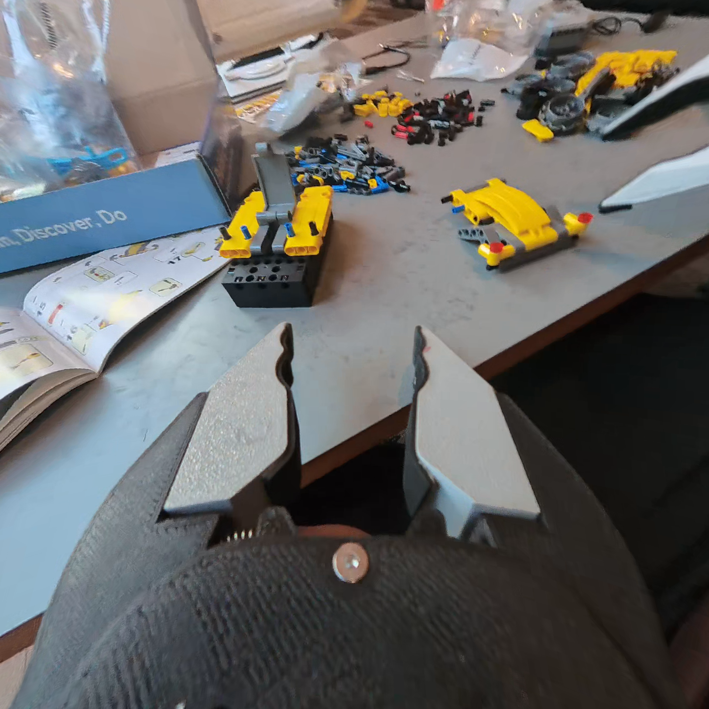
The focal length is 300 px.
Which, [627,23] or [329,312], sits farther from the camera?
[627,23]

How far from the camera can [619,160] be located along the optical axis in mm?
251

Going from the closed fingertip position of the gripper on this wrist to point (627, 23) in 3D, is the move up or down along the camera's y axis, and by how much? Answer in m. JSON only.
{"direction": "up", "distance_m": 0.463}

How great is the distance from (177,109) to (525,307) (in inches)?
18.69

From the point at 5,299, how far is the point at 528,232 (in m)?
0.43

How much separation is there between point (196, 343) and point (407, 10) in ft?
17.05

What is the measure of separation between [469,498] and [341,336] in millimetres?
137

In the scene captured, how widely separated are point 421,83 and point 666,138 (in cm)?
30.4

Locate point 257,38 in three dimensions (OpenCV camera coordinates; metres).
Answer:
(-0.138, -0.450, 0.424)

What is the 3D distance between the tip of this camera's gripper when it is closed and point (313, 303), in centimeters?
6.8

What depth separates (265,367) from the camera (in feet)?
0.33

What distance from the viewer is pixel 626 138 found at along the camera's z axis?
268 mm

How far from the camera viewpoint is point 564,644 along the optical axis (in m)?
0.04

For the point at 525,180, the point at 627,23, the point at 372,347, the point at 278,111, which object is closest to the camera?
the point at 372,347

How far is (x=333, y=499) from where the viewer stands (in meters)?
0.22

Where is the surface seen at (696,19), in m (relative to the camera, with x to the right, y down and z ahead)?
(0.460, -0.450, 0.400)

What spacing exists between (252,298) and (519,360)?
0.595 feet

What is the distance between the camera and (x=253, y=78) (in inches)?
21.00

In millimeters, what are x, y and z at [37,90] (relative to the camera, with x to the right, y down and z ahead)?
(-249, -208, 234)

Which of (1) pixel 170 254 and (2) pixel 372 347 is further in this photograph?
(1) pixel 170 254

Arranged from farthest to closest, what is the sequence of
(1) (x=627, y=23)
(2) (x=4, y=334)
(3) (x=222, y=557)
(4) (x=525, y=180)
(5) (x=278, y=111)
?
1. (1) (x=627, y=23)
2. (5) (x=278, y=111)
3. (4) (x=525, y=180)
4. (2) (x=4, y=334)
5. (3) (x=222, y=557)

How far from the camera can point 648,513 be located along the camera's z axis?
190 mm

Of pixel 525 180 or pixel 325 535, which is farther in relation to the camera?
pixel 525 180

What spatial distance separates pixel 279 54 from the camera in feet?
1.90

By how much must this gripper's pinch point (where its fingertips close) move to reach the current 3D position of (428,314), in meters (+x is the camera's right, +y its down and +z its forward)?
(0.048, -0.011, 0.038)

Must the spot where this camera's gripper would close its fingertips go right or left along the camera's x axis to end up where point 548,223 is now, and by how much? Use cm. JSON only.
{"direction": "right", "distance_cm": 12.6}

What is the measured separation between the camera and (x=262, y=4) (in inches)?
16.43
